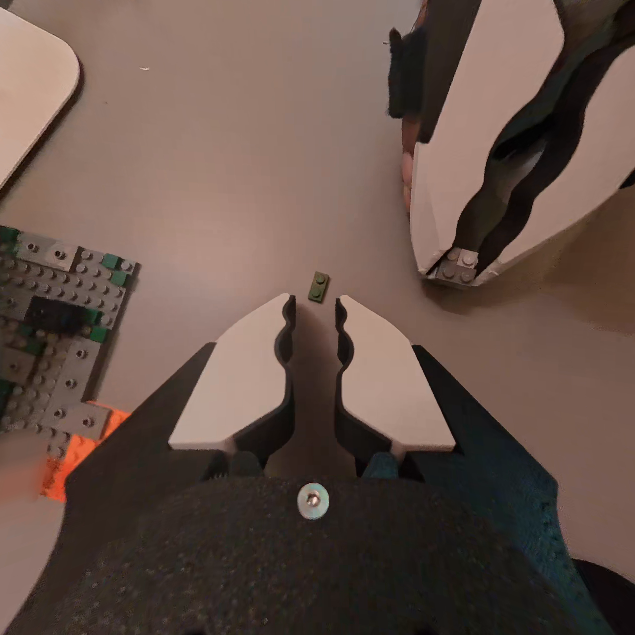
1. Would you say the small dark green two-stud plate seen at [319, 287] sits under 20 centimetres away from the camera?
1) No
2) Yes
2
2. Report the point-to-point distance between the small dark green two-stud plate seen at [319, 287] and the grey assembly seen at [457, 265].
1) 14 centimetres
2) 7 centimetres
2
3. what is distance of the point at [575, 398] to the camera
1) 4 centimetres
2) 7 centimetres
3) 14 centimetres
3
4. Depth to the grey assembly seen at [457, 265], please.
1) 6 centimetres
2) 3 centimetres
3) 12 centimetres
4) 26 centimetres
3
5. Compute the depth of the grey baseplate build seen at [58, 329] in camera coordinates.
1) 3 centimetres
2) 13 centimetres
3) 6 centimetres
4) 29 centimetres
2
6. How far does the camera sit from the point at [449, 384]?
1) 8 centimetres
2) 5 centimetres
1
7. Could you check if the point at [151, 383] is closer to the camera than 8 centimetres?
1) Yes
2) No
2
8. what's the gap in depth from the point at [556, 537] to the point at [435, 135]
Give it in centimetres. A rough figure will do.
4 centimetres
